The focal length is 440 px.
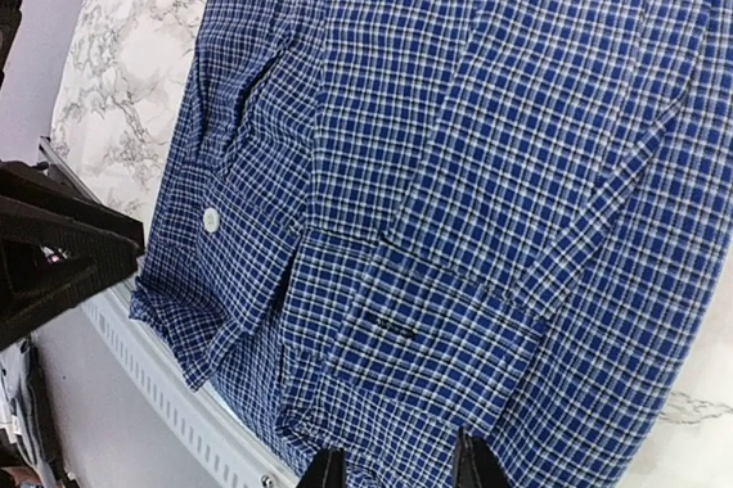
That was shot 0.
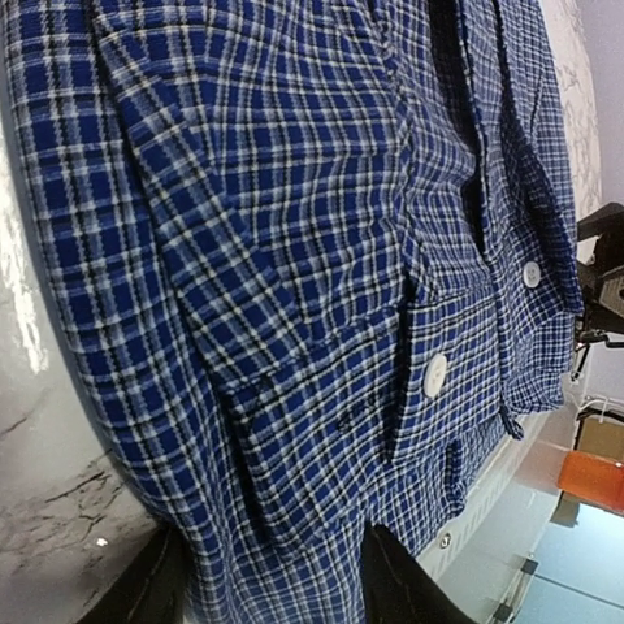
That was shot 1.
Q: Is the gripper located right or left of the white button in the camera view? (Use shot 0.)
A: right
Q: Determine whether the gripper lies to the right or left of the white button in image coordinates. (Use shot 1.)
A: left
